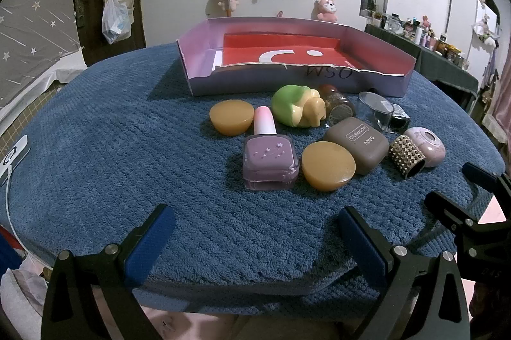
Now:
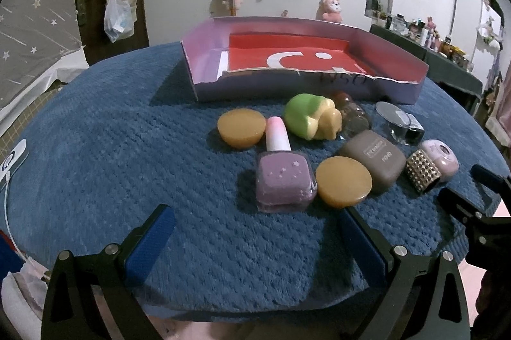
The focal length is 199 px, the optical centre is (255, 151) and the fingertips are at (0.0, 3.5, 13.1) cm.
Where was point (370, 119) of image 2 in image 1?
[354, 108]
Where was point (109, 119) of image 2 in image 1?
[109, 113]
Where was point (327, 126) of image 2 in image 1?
[311, 114]
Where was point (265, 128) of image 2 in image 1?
[253, 116]
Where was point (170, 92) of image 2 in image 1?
[167, 89]
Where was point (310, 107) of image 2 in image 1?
[294, 96]
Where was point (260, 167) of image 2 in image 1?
[246, 148]
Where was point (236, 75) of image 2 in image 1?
[227, 69]
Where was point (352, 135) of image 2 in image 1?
[336, 122]
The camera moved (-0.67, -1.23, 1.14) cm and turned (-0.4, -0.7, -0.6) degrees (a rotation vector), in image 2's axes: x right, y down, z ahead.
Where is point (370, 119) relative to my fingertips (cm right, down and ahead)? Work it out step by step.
Same point in image 1: (354, 108)
Lens distortion: too large to triangulate
Depth ≈ 15.3 cm
Right of the camera ≈ 10.2 cm
Down from the camera ≈ -2.8 cm
From the fingertips = (right, down, depth) − fingertips = (10.2, -2.8, 15.3) − (0.0, 3.5, 13.1) = (10.2, -6.3, 2.2) cm
Between the fingers? no
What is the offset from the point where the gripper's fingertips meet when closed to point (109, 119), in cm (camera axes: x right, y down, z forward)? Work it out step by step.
Same point in image 1: (109, 113)
Lens distortion: too large to triangulate
Depth ≈ 18.5 cm
Right of the camera ≈ -17.1 cm
Down from the camera ≈ -3.8 cm
From the fingertips = (right, down, depth) − fingertips = (-17.1, -3.8, 18.5) − (0.0, 3.5, 13.1) = (-17.1, -7.3, 5.4) cm
Between the fingers? no
